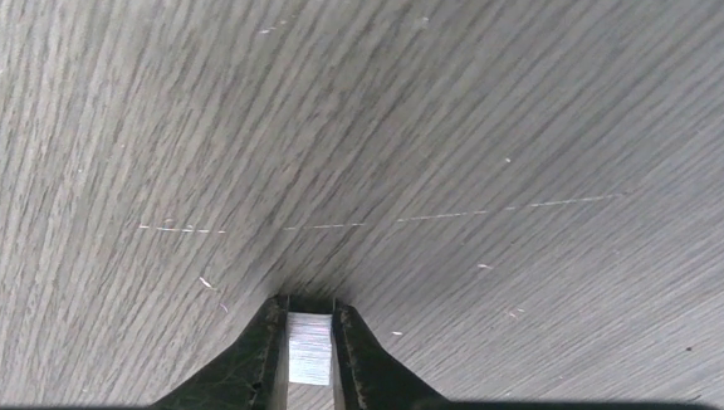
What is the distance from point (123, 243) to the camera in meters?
0.127

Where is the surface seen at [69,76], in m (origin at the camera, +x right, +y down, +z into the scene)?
(-0.054, -0.024, 0.097)

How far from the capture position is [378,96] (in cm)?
10.4

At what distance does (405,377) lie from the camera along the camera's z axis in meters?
0.089

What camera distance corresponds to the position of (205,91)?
0.332 feet

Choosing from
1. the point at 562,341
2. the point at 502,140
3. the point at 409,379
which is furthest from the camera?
the point at 562,341

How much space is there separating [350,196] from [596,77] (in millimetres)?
53

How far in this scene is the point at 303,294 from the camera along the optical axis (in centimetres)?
14.2

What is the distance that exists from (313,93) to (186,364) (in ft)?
0.337

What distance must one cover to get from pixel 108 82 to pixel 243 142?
27mm

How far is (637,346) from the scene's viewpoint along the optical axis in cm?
16.5

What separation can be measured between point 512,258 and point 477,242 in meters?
0.011

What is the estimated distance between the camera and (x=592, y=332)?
0.159m

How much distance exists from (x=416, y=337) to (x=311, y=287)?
38 mm

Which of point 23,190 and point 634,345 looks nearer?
point 23,190

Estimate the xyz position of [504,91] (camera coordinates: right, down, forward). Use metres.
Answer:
(0.026, -0.021, 0.105)

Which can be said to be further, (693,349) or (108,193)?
(693,349)

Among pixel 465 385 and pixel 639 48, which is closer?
pixel 639 48

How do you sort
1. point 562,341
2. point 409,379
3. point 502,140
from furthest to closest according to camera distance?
point 562,341
point 502,140
point 409,379

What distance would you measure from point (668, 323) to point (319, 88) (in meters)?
0.122

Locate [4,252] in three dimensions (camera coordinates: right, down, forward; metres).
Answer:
(-0.088, 0.011, 0.126)

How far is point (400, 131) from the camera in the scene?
11.0cm

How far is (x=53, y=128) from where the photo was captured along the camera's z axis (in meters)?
0.104
